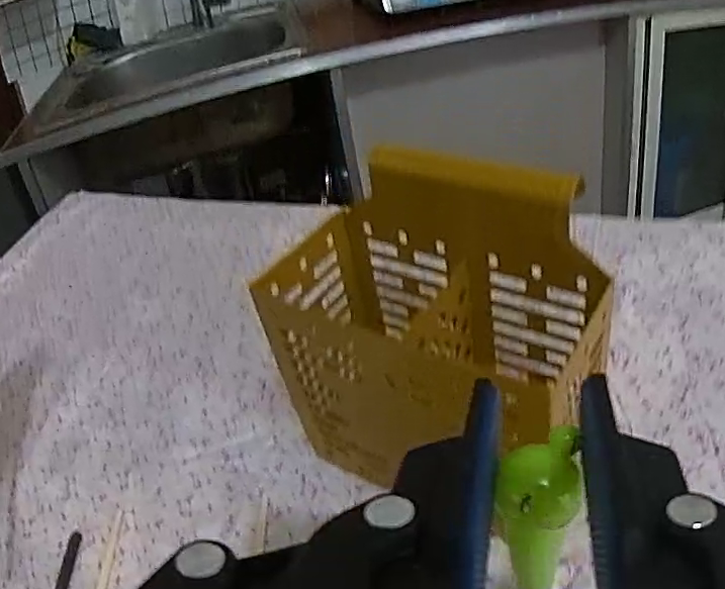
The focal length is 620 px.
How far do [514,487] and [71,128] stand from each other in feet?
3.37

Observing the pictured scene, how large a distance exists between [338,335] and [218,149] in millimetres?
923

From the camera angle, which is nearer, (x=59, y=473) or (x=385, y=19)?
(x=59, y=473)

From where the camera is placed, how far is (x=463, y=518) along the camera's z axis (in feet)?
0.27

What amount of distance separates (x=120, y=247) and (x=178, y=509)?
327mm

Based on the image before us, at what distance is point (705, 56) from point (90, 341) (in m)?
1.26

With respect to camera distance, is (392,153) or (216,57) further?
(216,57)

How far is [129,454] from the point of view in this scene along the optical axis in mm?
395

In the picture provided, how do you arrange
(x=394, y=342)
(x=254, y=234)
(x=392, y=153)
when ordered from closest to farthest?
(x=394, y=342), (x=392, y=153), (x=254, y=234)

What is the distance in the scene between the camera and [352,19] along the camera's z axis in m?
1.11

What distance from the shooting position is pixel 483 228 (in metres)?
0.28

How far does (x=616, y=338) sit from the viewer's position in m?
0.39

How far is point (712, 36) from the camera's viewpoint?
1.08 m

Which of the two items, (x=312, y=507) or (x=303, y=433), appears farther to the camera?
(x=303, y=433)

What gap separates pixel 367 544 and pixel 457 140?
116.9 centimetres

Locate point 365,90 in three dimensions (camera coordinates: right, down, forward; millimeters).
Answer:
(-4, -355, 1060)

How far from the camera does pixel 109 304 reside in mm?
527

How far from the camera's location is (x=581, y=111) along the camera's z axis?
1.21 metres

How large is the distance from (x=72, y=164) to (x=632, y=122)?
3.687 ft

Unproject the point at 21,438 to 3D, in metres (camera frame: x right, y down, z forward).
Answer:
(-0.268, 0.112, 0.418)

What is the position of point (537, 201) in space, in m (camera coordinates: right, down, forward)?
(0.075, -0.040, 0.258)

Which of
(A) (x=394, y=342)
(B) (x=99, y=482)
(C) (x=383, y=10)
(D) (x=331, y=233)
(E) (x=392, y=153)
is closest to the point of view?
(A) (x=394, y=342)

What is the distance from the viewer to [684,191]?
1.34 metres
